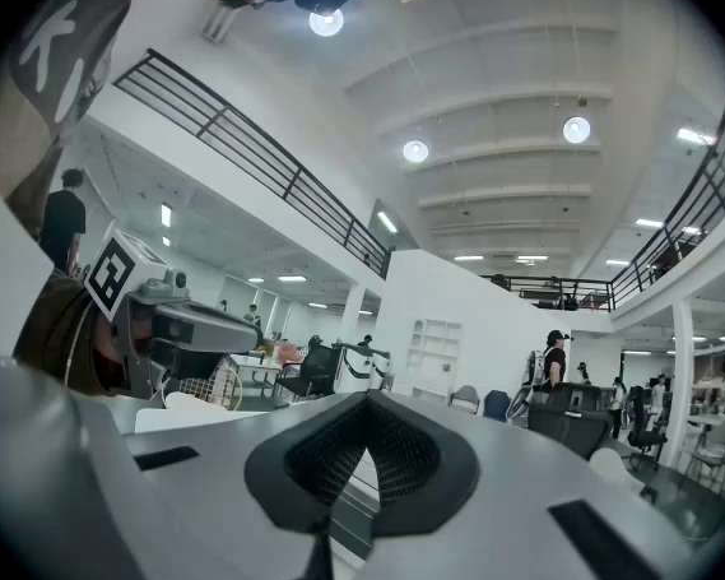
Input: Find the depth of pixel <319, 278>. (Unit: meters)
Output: 4.657 meters.
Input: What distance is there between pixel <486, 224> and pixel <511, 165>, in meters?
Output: 2.069 meters.
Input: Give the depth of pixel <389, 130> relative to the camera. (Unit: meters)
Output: 3.620 meters.
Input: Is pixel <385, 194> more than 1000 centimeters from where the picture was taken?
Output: No.
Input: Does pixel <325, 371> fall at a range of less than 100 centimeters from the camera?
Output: No.
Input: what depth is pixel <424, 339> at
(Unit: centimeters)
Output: 351.7 centimeters.
